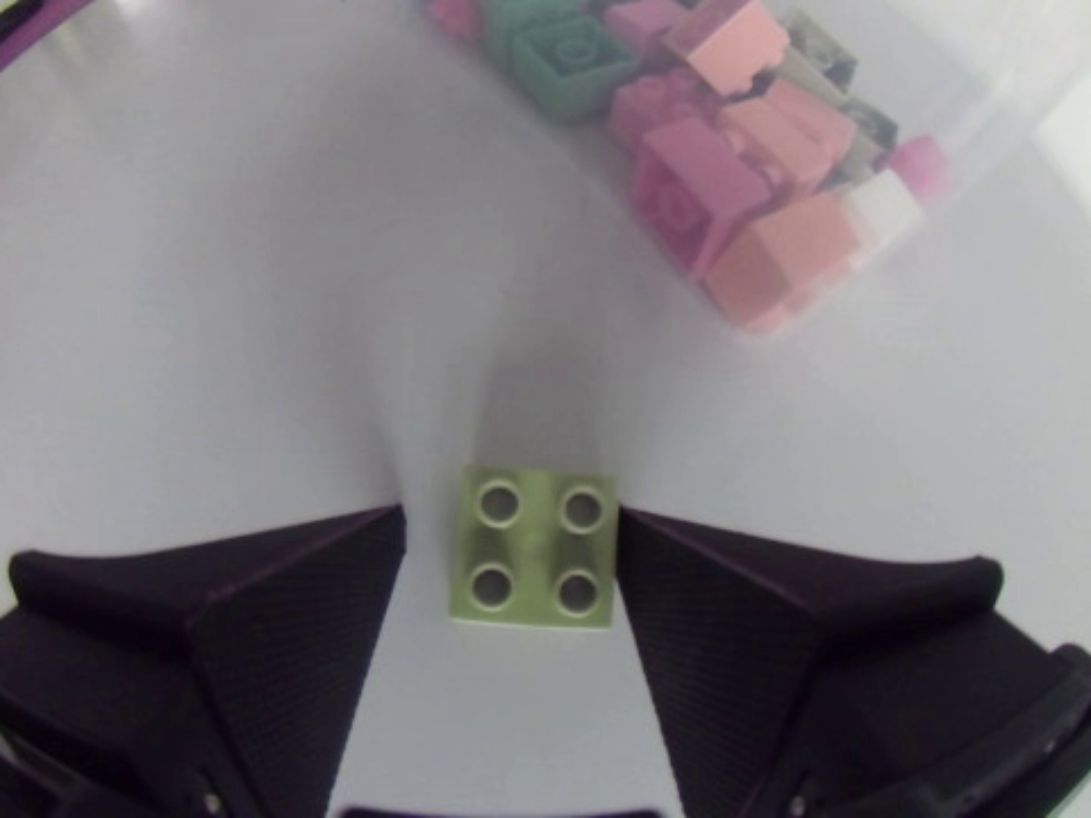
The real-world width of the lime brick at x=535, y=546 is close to 3.1 cm.
